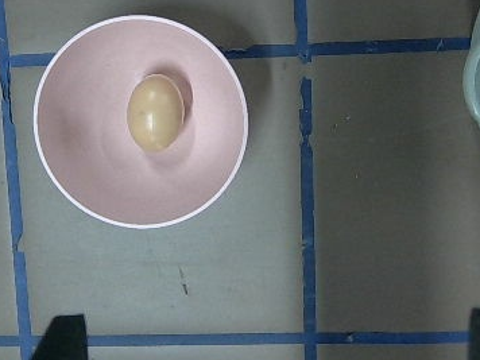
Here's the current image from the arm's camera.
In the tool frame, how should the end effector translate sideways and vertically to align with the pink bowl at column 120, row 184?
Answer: left: 0.092 metres, down: 0.036 metres
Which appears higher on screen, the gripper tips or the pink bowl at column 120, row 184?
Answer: the pink bowl at column 120, row 184
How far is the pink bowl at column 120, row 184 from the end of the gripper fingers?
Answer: approximately 0.328 metres
